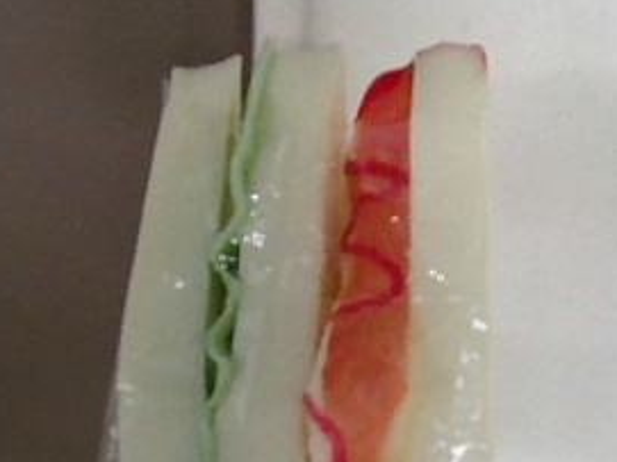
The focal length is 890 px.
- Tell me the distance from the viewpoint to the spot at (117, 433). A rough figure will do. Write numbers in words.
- twelve centimetres
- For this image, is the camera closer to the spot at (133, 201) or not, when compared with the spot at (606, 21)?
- no
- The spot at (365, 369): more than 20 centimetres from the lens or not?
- no
